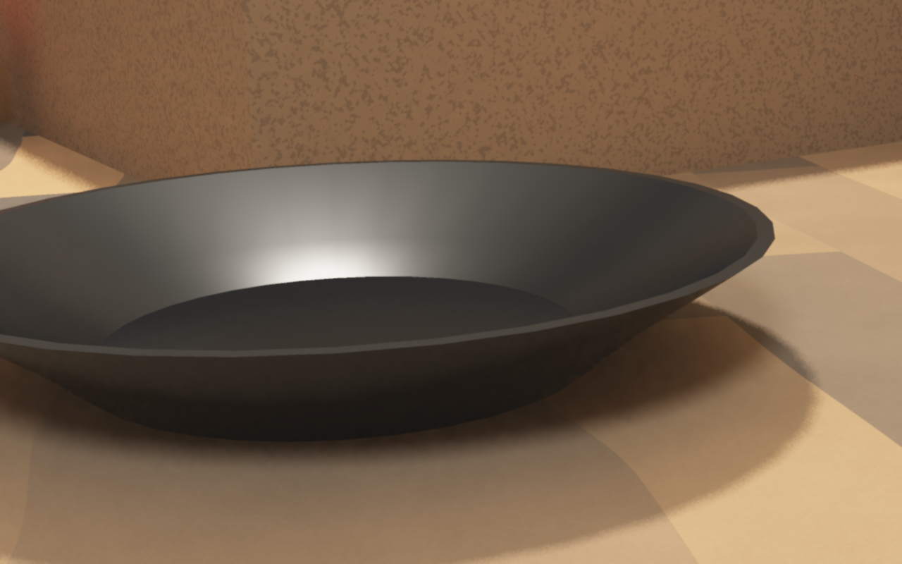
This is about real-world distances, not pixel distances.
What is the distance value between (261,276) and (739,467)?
0.139 m

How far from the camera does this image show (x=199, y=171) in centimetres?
43.0

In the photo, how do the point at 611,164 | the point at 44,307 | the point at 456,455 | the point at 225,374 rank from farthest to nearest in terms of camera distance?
the point at 611,164 → the point at 44,307 → the point at 456,455 → the point at 225,374

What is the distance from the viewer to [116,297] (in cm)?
30.2

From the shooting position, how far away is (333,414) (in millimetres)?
224

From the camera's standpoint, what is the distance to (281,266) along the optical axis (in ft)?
1.071

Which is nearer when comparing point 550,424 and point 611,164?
point 550,424

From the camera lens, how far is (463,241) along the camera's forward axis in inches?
12.96

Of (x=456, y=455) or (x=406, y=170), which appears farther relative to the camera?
(x=406, y=170)

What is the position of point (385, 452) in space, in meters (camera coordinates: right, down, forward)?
(-0.010, 0.026, 0.228)

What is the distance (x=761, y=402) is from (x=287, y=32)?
19.1 cm

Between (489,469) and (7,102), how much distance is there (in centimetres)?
48.4

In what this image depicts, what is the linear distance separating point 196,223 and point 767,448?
0.511ft

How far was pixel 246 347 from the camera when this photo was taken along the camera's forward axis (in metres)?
0.273

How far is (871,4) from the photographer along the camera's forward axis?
0.483 meters

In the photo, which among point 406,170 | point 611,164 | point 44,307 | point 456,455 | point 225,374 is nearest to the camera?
point 225,374

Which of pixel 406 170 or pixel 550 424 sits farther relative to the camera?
pixel 406 170

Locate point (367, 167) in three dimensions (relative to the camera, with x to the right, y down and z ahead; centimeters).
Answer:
(-2.0, -2.7, 35.0)

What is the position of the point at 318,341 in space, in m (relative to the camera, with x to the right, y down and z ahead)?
(-0.025, 0.011, 0.276)

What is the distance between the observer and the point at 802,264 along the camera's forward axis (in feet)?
1.103

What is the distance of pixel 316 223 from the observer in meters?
0.338
